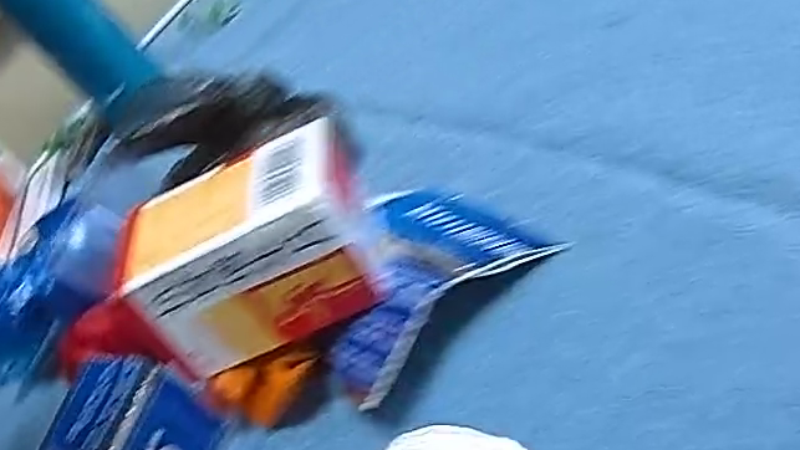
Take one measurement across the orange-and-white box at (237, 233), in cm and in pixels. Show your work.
True size ≈ 6.1 cm
Edges: (208, 174), (290, 342)
Size in the image = √((290 - 208)² + (342 - 174)²) = 187 px
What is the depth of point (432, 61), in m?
0.380
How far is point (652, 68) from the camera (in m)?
0.288
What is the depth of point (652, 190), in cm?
25.1
